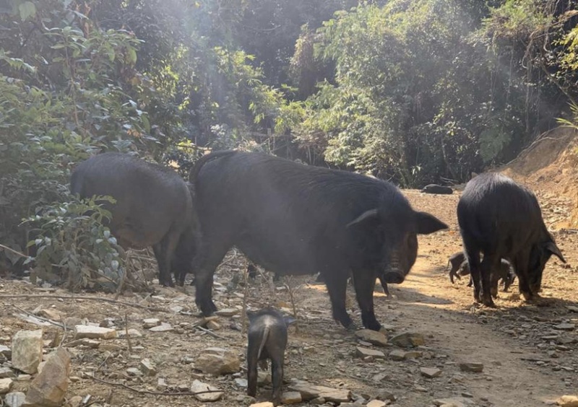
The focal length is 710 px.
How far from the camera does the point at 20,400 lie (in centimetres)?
331

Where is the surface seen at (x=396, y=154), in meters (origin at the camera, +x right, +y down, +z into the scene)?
(3.44, -1.56, 22.66)

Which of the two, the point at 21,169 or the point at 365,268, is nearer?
the point at 365,268

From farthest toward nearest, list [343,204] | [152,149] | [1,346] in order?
[152,149] → [343,204] → [1,346]

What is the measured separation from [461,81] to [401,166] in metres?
3.51

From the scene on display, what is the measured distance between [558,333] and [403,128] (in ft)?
54.3

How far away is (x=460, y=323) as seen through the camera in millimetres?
6469

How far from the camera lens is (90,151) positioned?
7359 mm

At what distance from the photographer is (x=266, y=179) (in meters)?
5.96

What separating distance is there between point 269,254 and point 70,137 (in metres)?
2.75

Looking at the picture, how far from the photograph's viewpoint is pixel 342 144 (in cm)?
2402

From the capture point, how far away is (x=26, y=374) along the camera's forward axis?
3.59 metres

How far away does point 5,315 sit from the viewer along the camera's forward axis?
14.9 ft

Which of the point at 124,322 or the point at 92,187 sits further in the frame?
the point at 92,187

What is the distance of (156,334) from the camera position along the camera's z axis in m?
4.71

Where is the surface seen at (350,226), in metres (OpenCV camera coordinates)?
(0.48, 0.18, 5.47)

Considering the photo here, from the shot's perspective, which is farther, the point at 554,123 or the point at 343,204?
the point at 554,123

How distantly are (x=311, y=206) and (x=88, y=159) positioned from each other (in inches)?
103

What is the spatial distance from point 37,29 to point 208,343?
18.2 ft

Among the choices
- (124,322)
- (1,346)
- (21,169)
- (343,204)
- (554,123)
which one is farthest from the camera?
(554,123)

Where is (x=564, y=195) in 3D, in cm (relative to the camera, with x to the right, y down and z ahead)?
(556, -17, 1427)

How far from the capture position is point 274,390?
379 centimetres

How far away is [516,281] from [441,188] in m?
8.22
